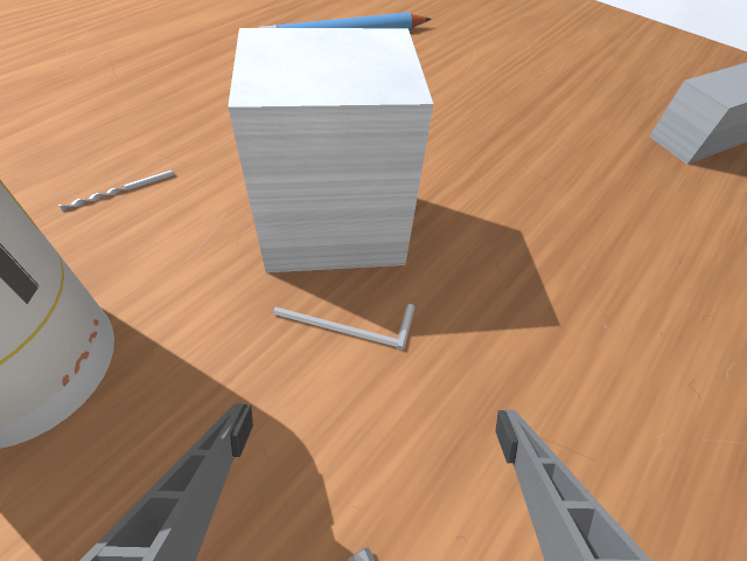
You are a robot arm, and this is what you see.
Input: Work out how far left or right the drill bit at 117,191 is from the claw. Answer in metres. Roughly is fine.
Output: Estimate: 0.14 metres left.
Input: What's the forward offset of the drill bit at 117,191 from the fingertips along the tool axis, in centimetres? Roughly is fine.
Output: The drill bit at 117,191 is 12 centimetres ahead.
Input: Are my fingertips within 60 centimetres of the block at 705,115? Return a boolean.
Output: true
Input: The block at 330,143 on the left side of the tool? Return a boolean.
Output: true
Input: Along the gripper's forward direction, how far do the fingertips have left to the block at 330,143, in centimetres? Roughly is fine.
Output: 4 centimetres ahead.
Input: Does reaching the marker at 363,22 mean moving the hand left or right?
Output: Left, as far as I can tell.
